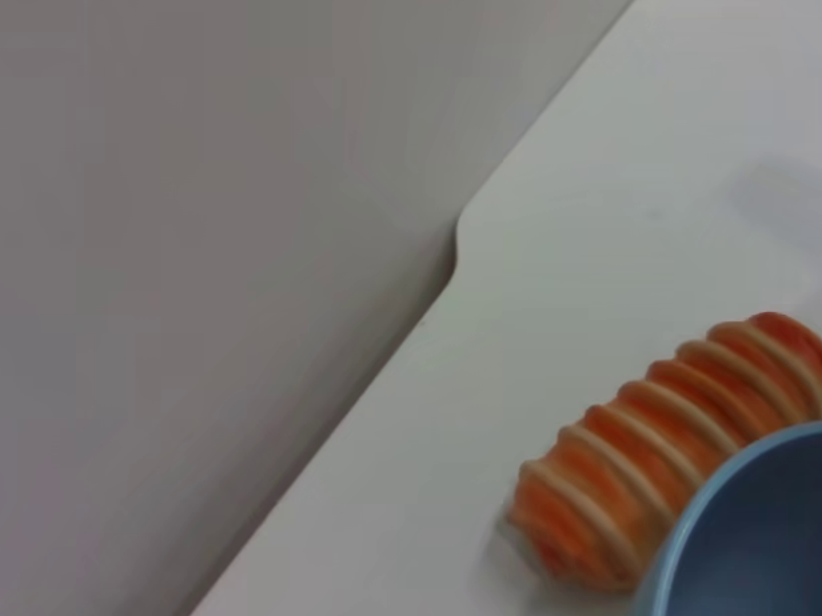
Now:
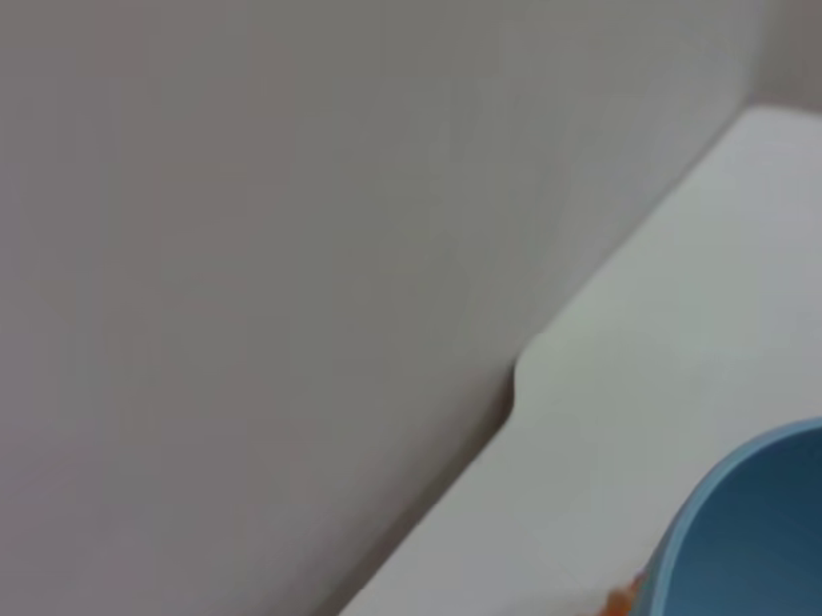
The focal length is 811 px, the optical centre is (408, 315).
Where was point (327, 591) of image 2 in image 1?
[271, 476]
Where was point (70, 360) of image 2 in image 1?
out of view
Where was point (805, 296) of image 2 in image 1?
[765, 110]
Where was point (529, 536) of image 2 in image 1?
[475, 394]
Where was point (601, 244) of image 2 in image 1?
[541, 84]
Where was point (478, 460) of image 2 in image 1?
[419, 325]
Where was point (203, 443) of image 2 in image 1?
[69, 320]
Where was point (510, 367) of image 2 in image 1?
[451, 229]
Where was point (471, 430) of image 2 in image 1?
[415, 297]
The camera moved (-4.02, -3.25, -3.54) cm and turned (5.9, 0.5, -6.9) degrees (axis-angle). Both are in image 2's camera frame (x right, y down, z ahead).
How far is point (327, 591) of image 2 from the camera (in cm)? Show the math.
Match in image 1: (271, 476)
Lens distortion: small
Corrected for the turn = (271, 476) rotated by (-5.9, -0.5, 6.9) degrees = (236, 546)
Disparity in x = 236 - 327 = -91 px
Pixels from centre = 236 - 408 = -172 px
Depth = (focal length * move right - pixels from centre * move ahead) / disparity = (811 * (-4.02) - (-172) * (-3.54)) / (-91) = (-3260.22 - 608.88) / (-91) = -3869.1 / (-91) = 42.5 cm
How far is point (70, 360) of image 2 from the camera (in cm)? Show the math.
Match in image 1: out of view, so can't triangulate
Depth by eye: about 25.0 cm
